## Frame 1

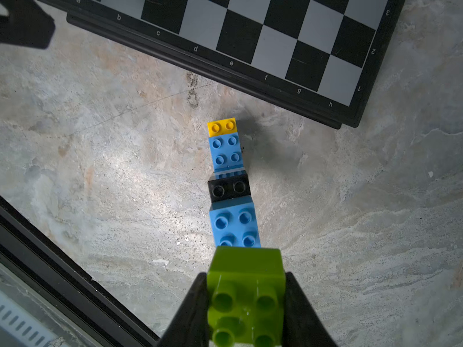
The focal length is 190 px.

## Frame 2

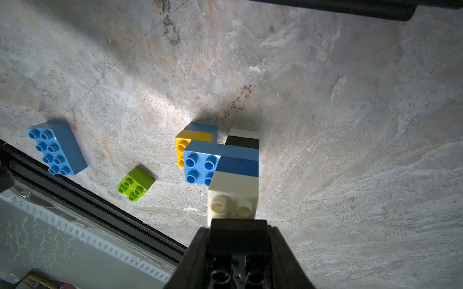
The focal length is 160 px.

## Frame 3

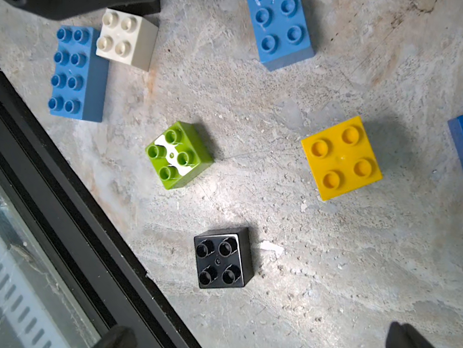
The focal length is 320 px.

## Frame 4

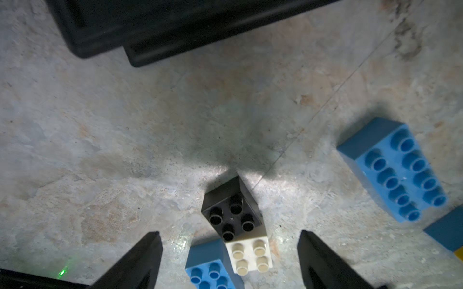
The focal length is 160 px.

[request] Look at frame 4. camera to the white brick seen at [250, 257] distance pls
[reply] Roughly 12.4 centimeters.
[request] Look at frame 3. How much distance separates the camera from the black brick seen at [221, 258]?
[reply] I'd say 20.3 centimeters.
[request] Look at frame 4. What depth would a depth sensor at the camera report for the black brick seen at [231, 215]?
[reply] Looks like 11.1 centimeters.
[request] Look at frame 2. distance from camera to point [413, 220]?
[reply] Somewhere near 23.0 centimeters.
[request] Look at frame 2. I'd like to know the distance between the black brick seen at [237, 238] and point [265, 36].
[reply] roughly 15.2 centimeters
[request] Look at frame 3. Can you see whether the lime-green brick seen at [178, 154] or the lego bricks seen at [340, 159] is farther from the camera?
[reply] I'd go with the lime-green brick.
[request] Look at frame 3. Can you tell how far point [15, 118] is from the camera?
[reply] Point [15, 118] sits about 28.1 centimeters away.
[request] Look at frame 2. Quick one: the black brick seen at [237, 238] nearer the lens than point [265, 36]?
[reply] Yes.
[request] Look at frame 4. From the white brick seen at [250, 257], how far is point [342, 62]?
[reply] It's about 14.0 centimeters.
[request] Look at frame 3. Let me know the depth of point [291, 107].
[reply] The camera is 19.8 centimeters from point [291, 107].
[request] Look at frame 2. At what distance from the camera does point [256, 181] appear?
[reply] The camera is 10.7 centimeters from point [256, 181].
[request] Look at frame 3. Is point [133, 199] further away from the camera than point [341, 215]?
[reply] Yes.
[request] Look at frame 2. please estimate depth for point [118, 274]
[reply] Approximately 36.1 centimeters.
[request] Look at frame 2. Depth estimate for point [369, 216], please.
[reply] Close to 23.3 centimeters.
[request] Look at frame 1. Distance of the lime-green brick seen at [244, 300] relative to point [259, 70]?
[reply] I get 22.1 centimeters.
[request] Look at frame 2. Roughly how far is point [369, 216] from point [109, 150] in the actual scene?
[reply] 37.4 centimeters
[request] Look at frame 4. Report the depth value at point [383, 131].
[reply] That's 9.6 centimeters.
